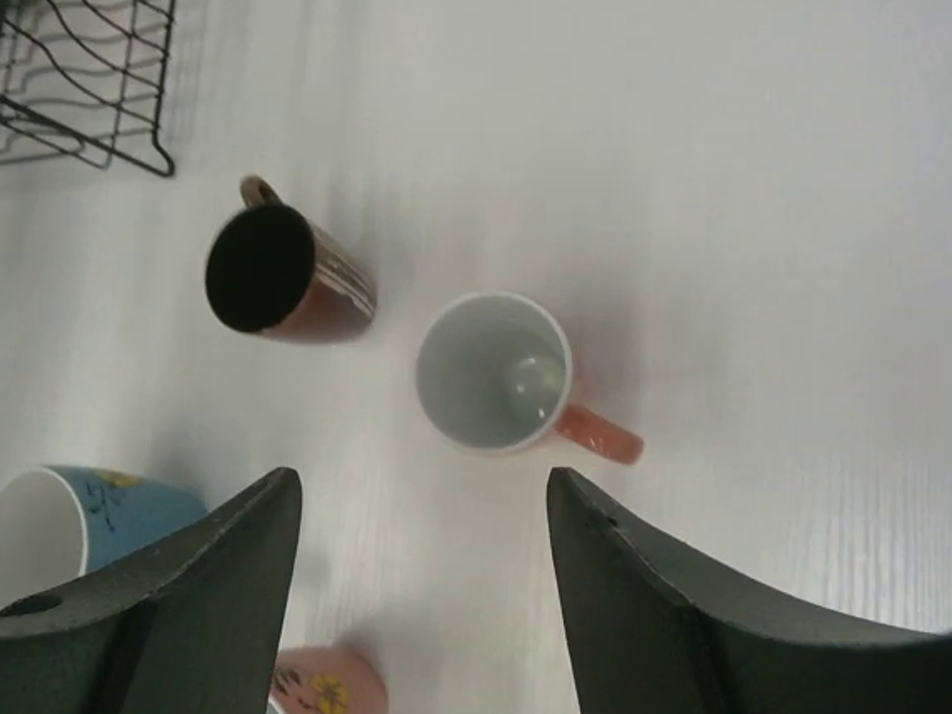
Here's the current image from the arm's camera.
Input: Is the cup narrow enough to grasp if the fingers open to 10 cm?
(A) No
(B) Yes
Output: B
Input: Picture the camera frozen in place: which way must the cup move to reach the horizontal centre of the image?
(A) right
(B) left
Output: A
